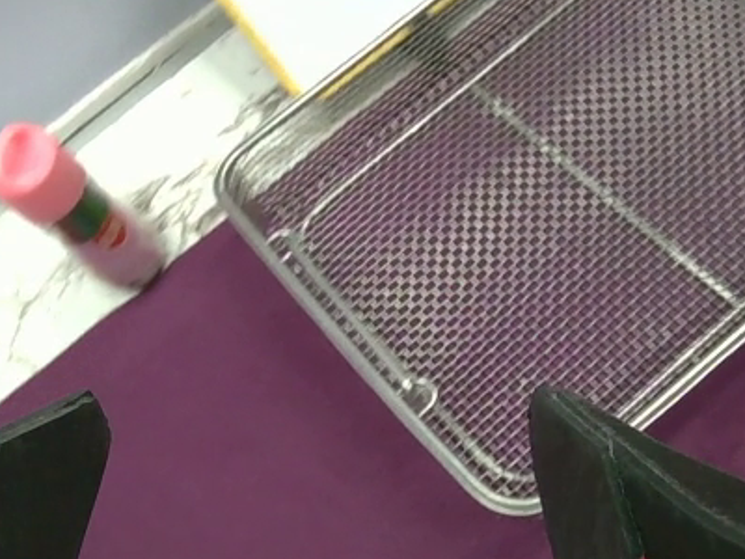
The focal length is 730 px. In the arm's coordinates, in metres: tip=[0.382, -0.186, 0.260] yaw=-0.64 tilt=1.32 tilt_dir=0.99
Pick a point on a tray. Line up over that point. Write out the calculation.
Tray: pixel (611, 149)
Going straight down, the gripper lands at: (450, 550)
Offset right in the image ≈ 0.109 m
Offset up in the image ≈ 0.216 m
Image right, in the arm's axes = (cos(yaw), sin(yaw)) = (cos(-0.64), sin(-0.64)) = (0.802, -0.597)
Image up, in the arm's axes = (-sin(yaw), cos(yaw)) = (0.597, 0.802)
Move = offset right * image right + offset up * image up = 0.109 * (0.802, -0.597) + 0.216 * (0.597, 0.802) = (0.216, 0.108) m
New position = tip + move = (0.382, -0.186) + (0.216, 0.108) = (0.598, -0.078) m
Distance to move = sqrt(0.216^2 + 0.108^2) = 0.241 m
Lined up to begin with (within 0.02 m)? 0.241 >= 0.02, so no
